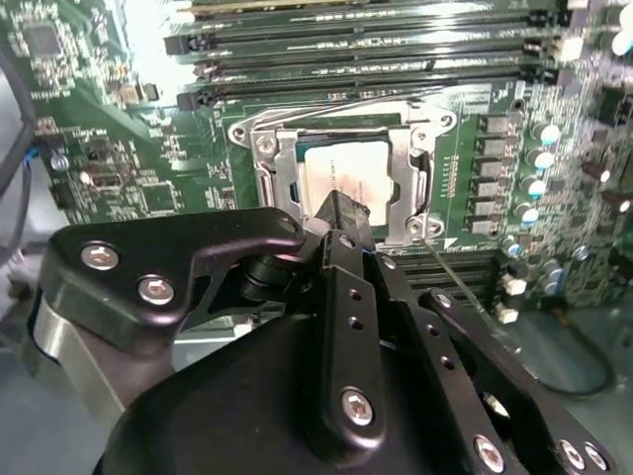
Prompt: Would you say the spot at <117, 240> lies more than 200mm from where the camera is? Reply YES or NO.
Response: NO

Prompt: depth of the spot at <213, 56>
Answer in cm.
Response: Depth: 16.0cm.

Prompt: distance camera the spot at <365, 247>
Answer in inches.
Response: I'd say 5.4in.

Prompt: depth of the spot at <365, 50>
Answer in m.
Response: It's 0.162m away.

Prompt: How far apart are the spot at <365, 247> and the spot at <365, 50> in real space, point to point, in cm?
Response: About 8.5cm.

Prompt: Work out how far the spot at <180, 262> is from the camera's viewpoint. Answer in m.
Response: Looks like 0.082m.

